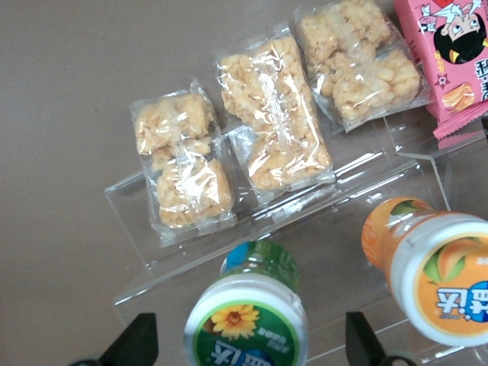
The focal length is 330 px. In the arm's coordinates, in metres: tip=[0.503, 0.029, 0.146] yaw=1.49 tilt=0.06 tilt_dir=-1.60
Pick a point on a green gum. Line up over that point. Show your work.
Green gum: at (246, 335)
Where the gripper would land: (254, 315)
Gap right in the image ≈ -0.001 m
Gap up in the image ≈ 0.000 m
Image right, in the arm's axes = (cos(yaw), sin(yaw)) = (cos(1.49), sin(1.49)) = (0.081, 0.997)
Image up, in the arm's axes = (-sin(yaw), cos(yaw)) = (-0.997, 0.081)
Move = gap right × image right + gap up × image up = -0.001 × (0.081, 0.997) + 0.000 × (-0.997, 0.081) = (0.000, -0.001) m
Goal = tip + move = (0.503, 0.029) + (0.000, -0.001) = (0.503, 0.028) m
Distance to move = √(0.000² + (-0.001)²) = 0.001 m
Lined up before moving (within 0.02 m)? 0.001 < 0.02, so yes
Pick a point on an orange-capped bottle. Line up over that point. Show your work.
Orange-capped bottle: at (449, 267)
Where the gripper would land: (254, 315)
Gap right in the image ≈ 0.082 m
Gap up in the image ≈ 0.029 m
Image right, in the arm's axes = (cos(yaw), sin(yaw)) = (cos(1.49), sin(1.49)) = (0.081, 0.997)
Image up, in the arm's axes = (-sin(yaw), cos(yaw)) = (-0.997, 0.081)
Move = gap right × image right + gap up × image up = 0.082 × (0.081, 0.997) + 0.029 × (-0.997, 0.081) = (-0.022, 0.084) m
Goal = tip + move = (0.503, 0.029) + (-0.022, 0.084) = (0.481, 0.113) m
Distance to move = √((-0.022)² + 0.084²) = 0.087 m
Lined up before moving (within 0.02 m)? 0.087 ≥ 0.02, so no
